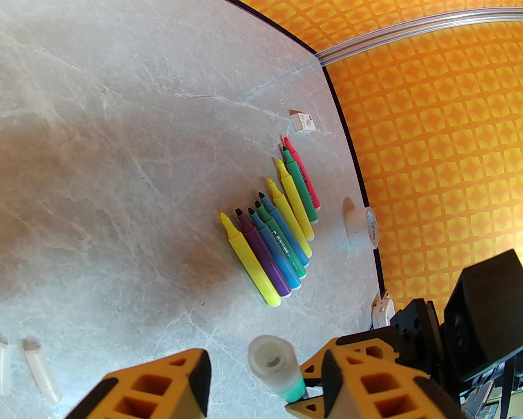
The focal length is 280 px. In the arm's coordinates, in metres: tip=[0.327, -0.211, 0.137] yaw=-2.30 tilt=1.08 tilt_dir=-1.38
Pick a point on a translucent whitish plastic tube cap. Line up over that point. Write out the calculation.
Translucent whitish plastic tube cap: at (271, 360)
Where the gripper would land: (245, 347)
Gap right in the image ≈ 0.001 m
Gap up in the image ≈ -0.004 m
Image right, in the arm's axes = (cos(yaw), sin(yaw)) = (cos(-2.30), sin(-2.30)) = (-0.666, -0.746)
Image up, in the arm's axes = (-sin(yaw), cos(yaw)) = (0.746, -0.666)
Move = gap right · image right + gap up · image up = 0.001 · (-0.666, -0.746) + (-0.004) · (0.746, -0.666) = (-0.004, 0.002) m
New position = tip + move = (0.327, -0.211) + (-0.004, 0.002) = (0.323, -0.209) m
Length of the move = √((-0.004)² + 0.002²) = 0.004 m
Already lined up (within 0.02 m)? 0.004 < 0.02, so yes
